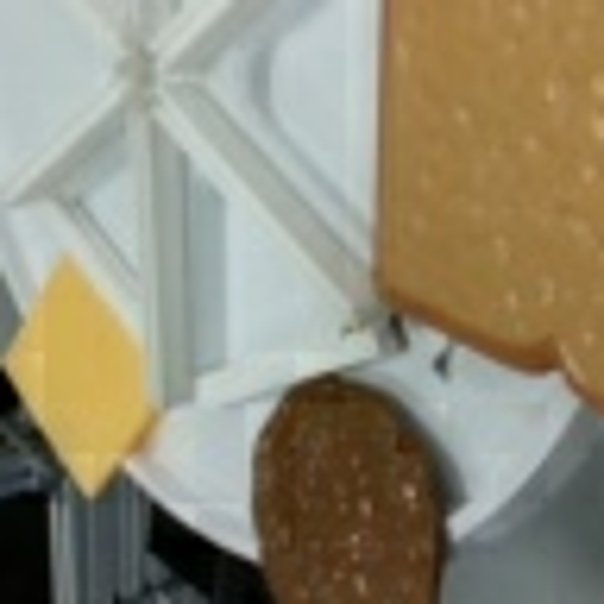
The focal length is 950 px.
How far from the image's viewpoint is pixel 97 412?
1.030ft

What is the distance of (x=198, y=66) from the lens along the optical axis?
0.234m

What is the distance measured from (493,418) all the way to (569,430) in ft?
0.081

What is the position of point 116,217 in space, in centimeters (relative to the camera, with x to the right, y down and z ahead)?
(-5.6, -2.6, 29.7)

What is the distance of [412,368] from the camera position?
216 mm

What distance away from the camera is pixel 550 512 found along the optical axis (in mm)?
305

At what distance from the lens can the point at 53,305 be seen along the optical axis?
324 millimetres

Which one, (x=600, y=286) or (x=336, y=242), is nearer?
(x=600, y=286)

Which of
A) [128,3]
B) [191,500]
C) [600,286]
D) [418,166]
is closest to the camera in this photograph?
[600,286]

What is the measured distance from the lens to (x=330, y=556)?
0.235m

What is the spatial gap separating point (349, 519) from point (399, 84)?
0.345 ft

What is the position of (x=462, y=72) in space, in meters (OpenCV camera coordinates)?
(0.028, -0.039, 0.166)

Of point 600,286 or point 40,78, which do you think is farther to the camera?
point 40,78

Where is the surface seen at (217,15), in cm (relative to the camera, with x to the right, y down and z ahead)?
(-1.8, -6.2, 21.3)

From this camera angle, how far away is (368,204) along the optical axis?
0.213 m

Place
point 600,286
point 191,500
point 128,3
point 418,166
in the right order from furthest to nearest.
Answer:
point 191,500
point 128,3
point 418,166
point 600,286

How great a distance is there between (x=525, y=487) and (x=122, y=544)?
21.48 inches

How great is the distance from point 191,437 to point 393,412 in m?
0.097

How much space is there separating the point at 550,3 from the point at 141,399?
0.630 ft

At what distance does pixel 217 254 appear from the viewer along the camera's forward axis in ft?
0.856

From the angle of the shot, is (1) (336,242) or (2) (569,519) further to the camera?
(2) (569,519)

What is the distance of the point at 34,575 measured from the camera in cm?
86.6

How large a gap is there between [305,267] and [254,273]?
0.166 ft
